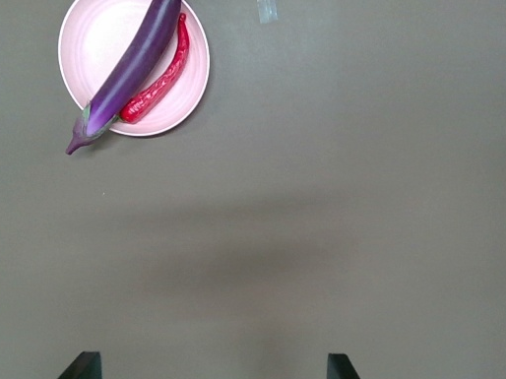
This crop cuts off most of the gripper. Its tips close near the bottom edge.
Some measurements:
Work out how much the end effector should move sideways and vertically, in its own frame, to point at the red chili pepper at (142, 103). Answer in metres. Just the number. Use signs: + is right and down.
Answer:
-0.123, -0.184
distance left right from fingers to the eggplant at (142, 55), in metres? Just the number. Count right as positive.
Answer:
-0.112
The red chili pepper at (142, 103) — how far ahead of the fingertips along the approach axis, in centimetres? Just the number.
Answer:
36.8
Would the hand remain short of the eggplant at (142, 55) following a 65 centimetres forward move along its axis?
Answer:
No
